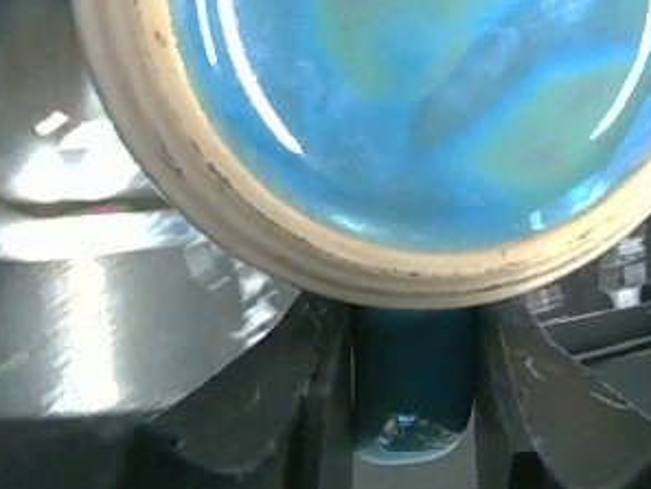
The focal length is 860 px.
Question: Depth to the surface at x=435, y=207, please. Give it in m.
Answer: 0.100 m

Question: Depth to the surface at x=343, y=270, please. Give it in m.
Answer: 0.101 m

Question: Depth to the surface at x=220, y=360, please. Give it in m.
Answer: 0.370 m

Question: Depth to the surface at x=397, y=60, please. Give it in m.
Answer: 0.094 m

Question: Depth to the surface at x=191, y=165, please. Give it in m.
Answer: 0.095 m

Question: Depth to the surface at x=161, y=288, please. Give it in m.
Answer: 0.357 m

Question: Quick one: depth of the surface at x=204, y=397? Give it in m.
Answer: 0.091 m

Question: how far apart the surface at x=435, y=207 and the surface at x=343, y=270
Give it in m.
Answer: 0.013 m

